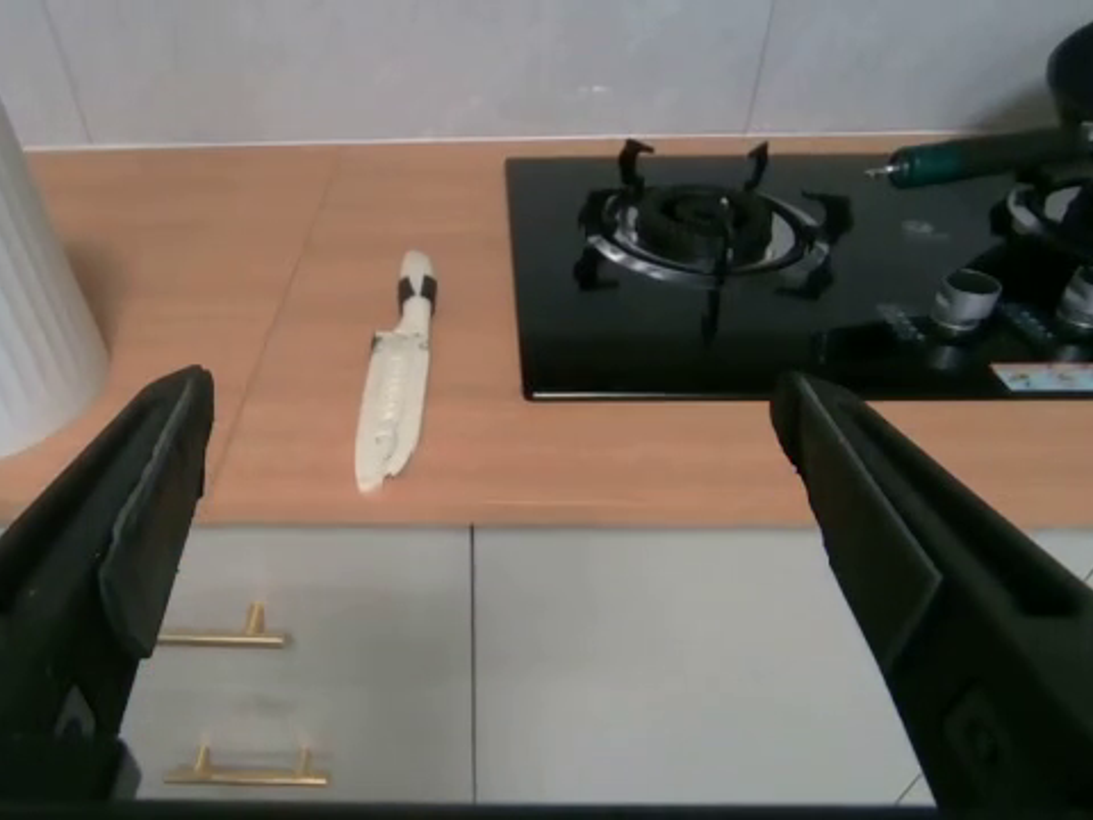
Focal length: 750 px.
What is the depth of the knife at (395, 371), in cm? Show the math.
Physical size ~ 4.1 cm
Edges: (370, 368), (427, 376)
Size in the image = sqrt((427 - 370)**2 + (376 - 368)**2) = 58 px
Depth = focal length * physical size / size in the image = 750 * 4.1 / 58 = 53.0 cm
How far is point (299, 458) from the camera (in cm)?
47.9
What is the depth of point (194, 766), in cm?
71.8
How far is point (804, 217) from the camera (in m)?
0.70
